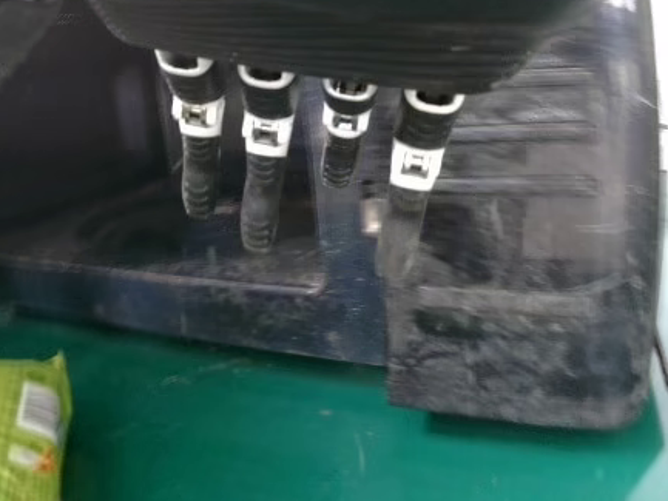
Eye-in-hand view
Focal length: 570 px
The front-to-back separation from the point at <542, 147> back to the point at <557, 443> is 1.4 in.
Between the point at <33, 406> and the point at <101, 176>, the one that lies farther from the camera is the point at <101, 176>.
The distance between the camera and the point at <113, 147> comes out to 20.8 in.
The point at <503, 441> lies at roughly 8.9 in from the camera.
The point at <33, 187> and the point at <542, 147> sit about 16.0 in from each other.
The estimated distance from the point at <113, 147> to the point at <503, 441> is 17.8 in.
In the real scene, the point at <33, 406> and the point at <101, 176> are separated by 14.1 in, point to point.
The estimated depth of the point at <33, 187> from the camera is 17.2 in.
